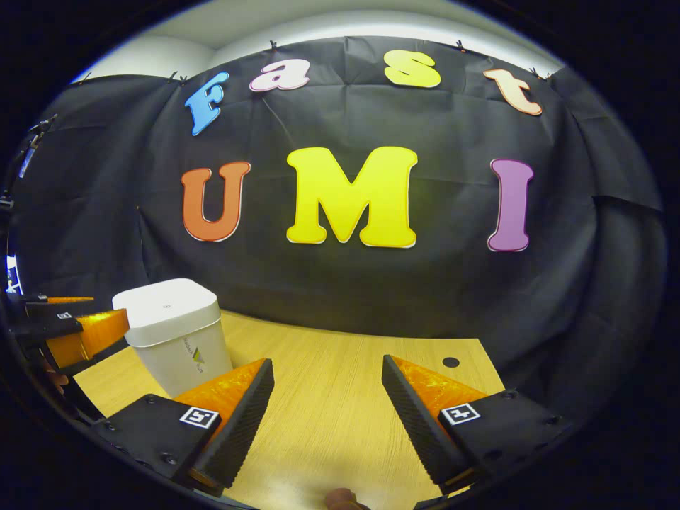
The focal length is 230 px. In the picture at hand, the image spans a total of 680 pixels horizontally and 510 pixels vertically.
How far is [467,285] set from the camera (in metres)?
0.576

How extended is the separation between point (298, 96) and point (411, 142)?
0.438m

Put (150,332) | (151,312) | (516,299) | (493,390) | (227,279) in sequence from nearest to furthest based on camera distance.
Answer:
(150,332) → (151,312) → (493,390) → (516,299) → (227,279)

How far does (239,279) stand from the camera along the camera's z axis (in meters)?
0.707

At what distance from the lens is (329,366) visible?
536 millimetres

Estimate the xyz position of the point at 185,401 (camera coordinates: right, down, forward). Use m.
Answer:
(-0.075, 0.082, 0.068)

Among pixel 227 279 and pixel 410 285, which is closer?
pixel 410 285

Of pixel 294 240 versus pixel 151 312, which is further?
pixel 294 240

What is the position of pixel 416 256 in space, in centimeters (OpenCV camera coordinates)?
(20.9, 0.5, 58.8)

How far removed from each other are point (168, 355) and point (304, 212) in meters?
0.530

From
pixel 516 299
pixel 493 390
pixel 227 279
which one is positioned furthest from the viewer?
pixel 227 279

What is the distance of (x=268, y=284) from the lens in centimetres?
68.8

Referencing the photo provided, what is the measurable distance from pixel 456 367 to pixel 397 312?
0.889 ft

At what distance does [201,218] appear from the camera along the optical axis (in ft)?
2.330

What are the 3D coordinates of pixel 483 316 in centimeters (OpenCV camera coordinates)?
(45.8, 21.6, 58.4)

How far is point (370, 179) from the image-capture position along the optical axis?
583mm

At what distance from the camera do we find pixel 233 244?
692 millimetres

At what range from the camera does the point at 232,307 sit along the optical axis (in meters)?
0.755

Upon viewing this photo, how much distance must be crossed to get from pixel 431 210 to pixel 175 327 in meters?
0.645

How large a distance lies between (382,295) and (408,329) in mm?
169

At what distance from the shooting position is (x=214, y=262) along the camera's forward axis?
0.716 meters

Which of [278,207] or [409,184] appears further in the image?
[278,207]

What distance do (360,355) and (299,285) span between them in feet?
0.990
